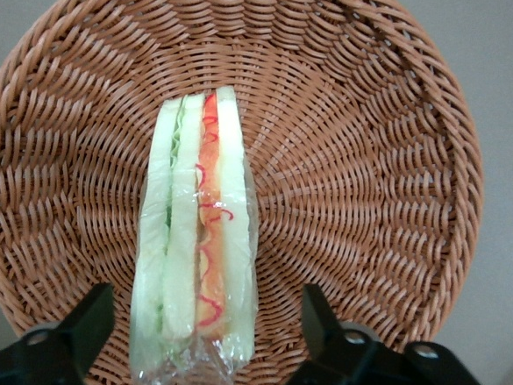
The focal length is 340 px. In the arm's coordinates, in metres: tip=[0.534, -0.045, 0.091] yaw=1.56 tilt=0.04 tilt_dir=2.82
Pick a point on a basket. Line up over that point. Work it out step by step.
Basket: pixel (362, 145)
Where the gripper would land: (210, 291)
Offset right in the picture ≈ 0.099 m
Offset up in the picture ≈ 0.067 m
Picture right, in the arm's axes = (cos(yaw), sin(yaw)) = (cos(1.56), sin(1.56)) = (0.011, 1.000)
Picture up, in the arm's axes = (-sin(yaw), cos(yaw)) = (-1.000, 0.011)
Move = offset right * picture right + offset up * picture up = 0.099 * (0.011, 1.000) + 0.067 * (-1.000, 0.011) = (-0.066, 0.100) m
Target = tip + move = (0.534, -0.045) + (-0.066, 0.100) = (0.468, 0.055) m
Distance to move = sqrt((-0.066)^2 + 0.100^2) = 0.120 m
Lined up to begin with (within 0.02 m)? 0.120 >= 0.02, so no
